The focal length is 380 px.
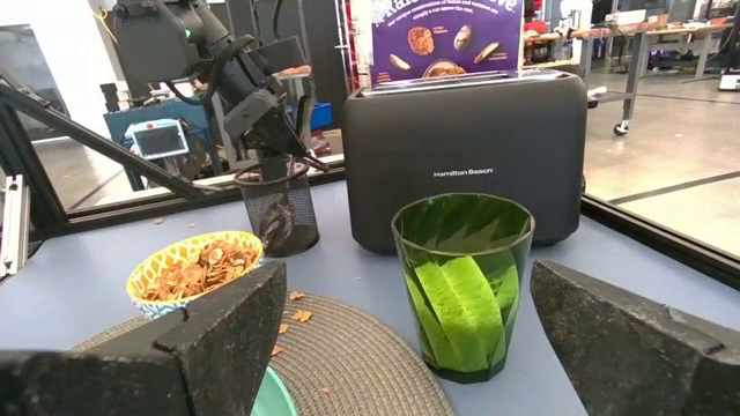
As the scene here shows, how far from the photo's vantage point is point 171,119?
7.861 ft

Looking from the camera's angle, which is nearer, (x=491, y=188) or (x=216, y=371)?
(x=216, y=371)

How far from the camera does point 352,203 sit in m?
0.406

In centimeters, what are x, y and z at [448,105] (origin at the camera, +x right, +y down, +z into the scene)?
(6.9, -9.4, 33.5)

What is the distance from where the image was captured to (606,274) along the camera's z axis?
1.126ft

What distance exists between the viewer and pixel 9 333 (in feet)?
1.205

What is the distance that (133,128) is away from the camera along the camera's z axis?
230.5 cm

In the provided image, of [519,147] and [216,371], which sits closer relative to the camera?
[216,371]

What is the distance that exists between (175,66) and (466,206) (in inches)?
11.32

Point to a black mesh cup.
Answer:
(278, 208)

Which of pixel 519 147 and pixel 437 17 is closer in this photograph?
pixel 519 147

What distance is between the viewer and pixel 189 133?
2479 millimetres

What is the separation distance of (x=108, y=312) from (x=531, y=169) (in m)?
0.449

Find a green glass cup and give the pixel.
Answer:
(464, 283)

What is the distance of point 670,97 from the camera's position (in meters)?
4.418

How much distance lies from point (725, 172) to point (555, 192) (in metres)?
2.899

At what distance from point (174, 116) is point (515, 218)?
2648 millimetres

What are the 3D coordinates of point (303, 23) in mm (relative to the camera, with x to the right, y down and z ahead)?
(-739, -2009, 3978)

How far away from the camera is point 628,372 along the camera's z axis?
7.0 cm
